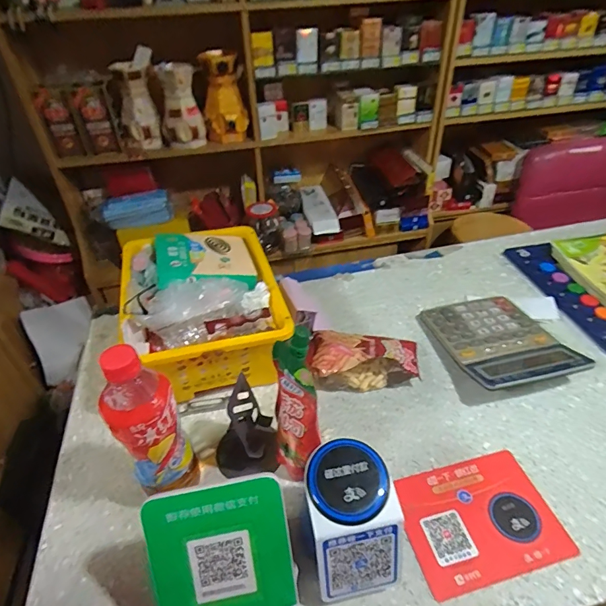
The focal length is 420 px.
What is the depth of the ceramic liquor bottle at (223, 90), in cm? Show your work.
Edge pixels: (218, 48), (229, 143)
Actual span ≈ 27.7 cm
Span in the image = √((229 − 218)² + (143 − 48)²) = 96 px
Distance from the camera = focal length × actual span ÷ span in the image = 420 × 27.7 ÷ 96 = 121.2 cm
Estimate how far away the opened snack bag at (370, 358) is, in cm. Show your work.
Edge pixels: (308, 358), (418, 366)
Actual span ≈ 15.8 cm
Span in the image = √((418 − 308)² + (366 − 358)²) = 110 px
Distance from the camera = focal length × actual span ÷ span in the image = 420 × 15.8 ÷ 110 = 60.3 cm
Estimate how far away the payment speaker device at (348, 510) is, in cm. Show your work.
Edge pixels: (344, 437), (368, 594)
Actual span ≈ 14.8 cm
Span in the image = √((368 − 344)² + (594 − 437)²) = 159 px
Distance from the camera = focal length × actual span ÷ span in the image = 420 × 14.8 ÷ 159 = 39.1 cm
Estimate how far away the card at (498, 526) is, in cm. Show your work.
Edge pixels: (410, 545), (544, 499)
Actual span ≈ 15.2 cm
Span in the image = √((544 − 410)² + (545 − 499)²) = 142 px
Distance from the camera = focal length × actual span ÷ span in the image = 420 × 15.2 ÷ 142 = 45.0 cm
